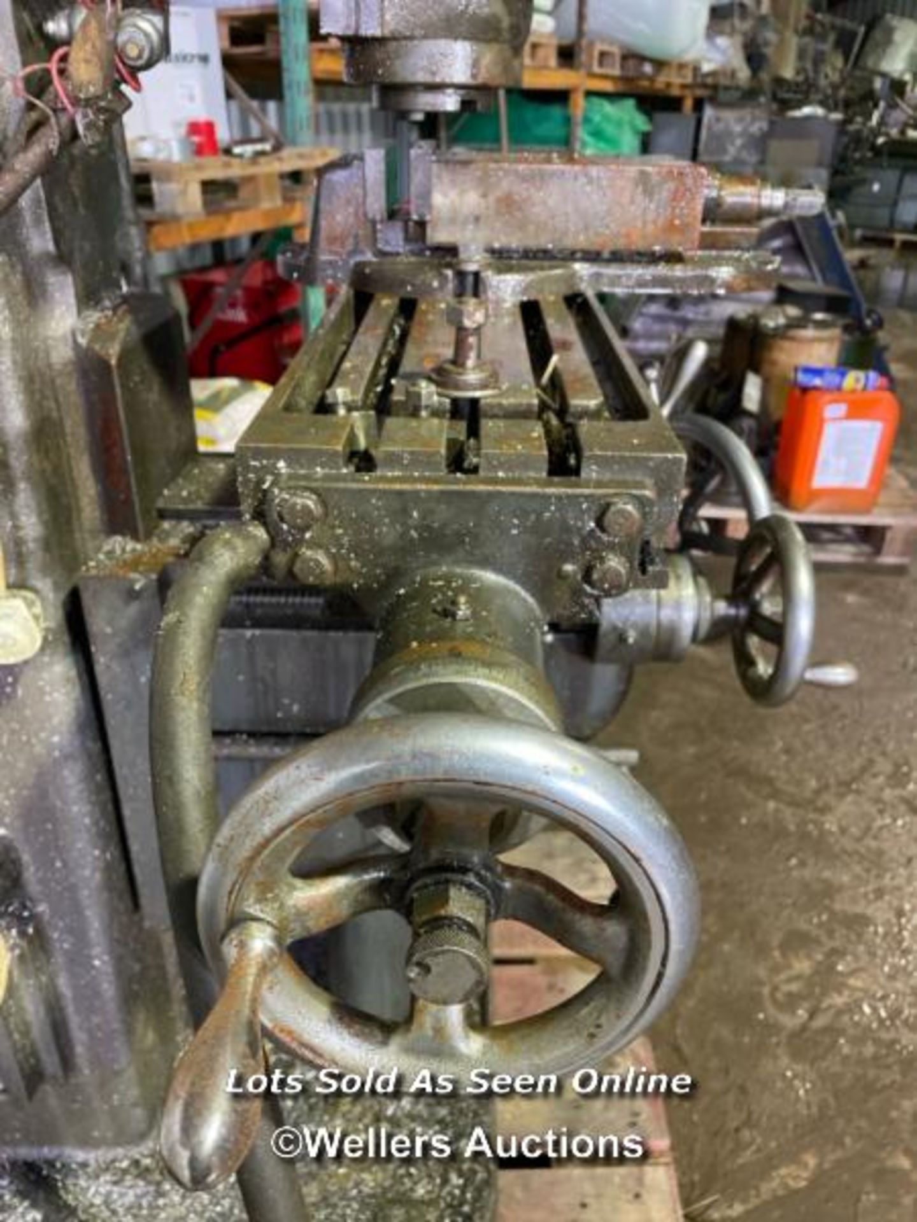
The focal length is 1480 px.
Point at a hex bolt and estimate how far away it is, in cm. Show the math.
Pixel: (447, 945)
Opposite edges: (445, 1005), (451, 881)
Size in pixels = √((451 − 445)² + (1005 − 881)²) = 124 px
Real size ≈ 5.3 cm
Depth = focal length × real size / size in pixels = 1480 × 5.3 / 124 = 63.3 cm
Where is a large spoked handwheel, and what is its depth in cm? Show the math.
Pixel: (456, 855)
Opposite edges: (177, 1070), (676, 832)
Size in pixels = √((676 − 177)² + (1070 − 832)²) = 553 px
Real size ≈ 23.8 cm
Depth = focal length × real size / size in pixels = 1480 × 23.8 / 553 = 63.7 cm
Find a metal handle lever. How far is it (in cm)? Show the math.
Pixel: (211, 1063)
Opposite edges: (191, 1188), (260, 921)
Size in pixels = √((260 − 191)² + (1188 − 921)²) = 276 px
Real size ≈ 10.6 cm
Depth = focal length × real size / size in pixels = 1480 × 10.6 / 276 = 56.8 cm
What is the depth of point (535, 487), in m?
0.716
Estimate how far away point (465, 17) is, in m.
0.778
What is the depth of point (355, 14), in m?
0.779
